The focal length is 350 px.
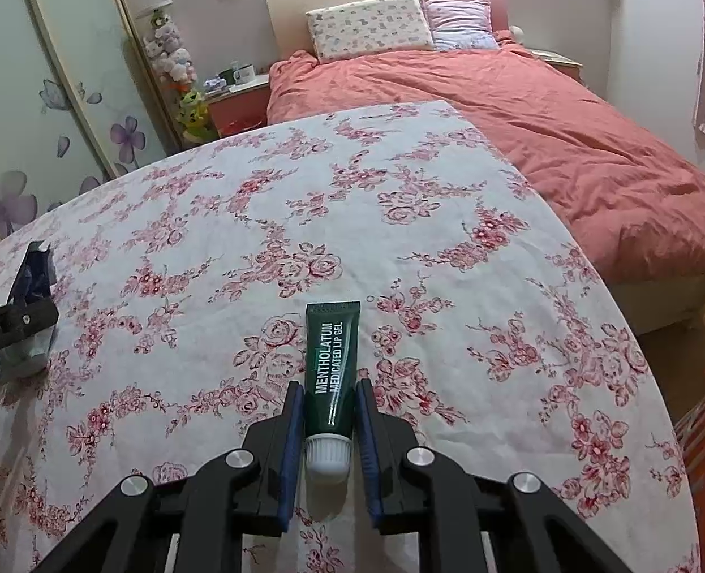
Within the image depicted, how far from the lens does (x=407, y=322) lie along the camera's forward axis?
14.5cm

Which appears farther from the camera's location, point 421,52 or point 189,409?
point 421,52

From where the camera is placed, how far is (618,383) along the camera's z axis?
4.31 inches

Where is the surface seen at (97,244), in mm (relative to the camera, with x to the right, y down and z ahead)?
(-215, -39, 238)

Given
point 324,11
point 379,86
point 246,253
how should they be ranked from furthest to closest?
point 324,11, point 379,86, point 246,253

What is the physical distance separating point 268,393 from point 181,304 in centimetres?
7.8

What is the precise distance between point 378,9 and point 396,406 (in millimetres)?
2070

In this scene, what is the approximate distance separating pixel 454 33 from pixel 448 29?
1.59 inches

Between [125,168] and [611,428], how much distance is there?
1961 millimetres

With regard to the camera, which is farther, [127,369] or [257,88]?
[257,88]

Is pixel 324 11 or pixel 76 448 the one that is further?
pixel 324 11

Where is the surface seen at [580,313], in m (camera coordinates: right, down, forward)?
(0.105, 0.011, 0.135)

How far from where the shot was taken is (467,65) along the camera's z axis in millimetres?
1333

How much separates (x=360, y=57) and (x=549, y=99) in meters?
0.974

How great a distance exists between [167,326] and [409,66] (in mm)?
1618

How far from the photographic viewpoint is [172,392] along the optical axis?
0.135m

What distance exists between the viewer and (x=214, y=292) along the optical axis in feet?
0.568

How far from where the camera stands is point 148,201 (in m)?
0.267

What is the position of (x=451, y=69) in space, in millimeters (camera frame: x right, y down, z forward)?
(448, -965, 1291)

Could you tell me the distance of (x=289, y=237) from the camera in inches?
7.64

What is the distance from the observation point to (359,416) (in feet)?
0.332

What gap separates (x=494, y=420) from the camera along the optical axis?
4.38 inches

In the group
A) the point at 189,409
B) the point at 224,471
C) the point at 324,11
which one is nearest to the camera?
the point at 224,471
